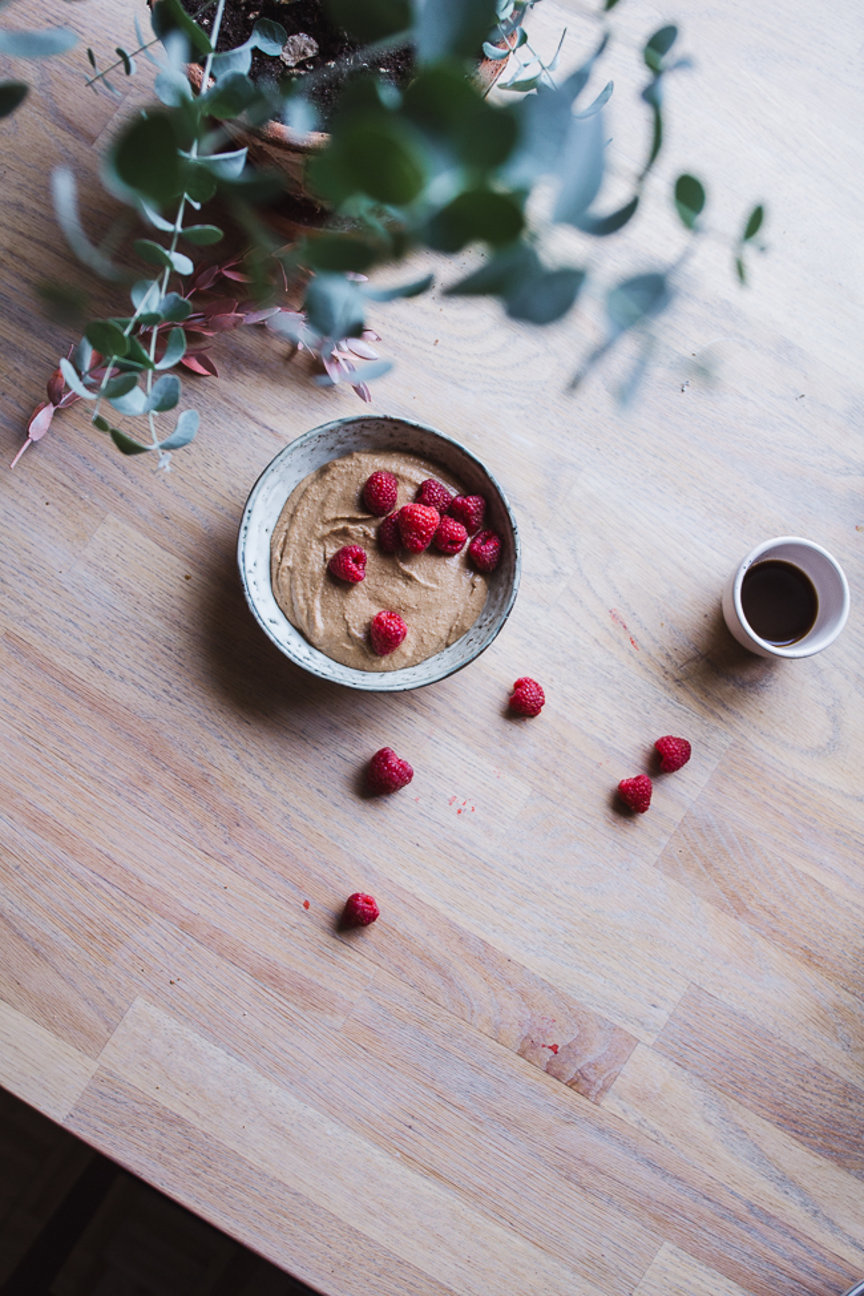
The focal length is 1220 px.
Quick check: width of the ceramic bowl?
0.142m
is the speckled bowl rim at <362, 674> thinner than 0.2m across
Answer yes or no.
yes
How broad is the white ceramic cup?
0.064m
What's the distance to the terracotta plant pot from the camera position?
0.528m
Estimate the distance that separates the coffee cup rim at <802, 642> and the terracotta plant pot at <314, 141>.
0.342m
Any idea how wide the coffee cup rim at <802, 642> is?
0.064m
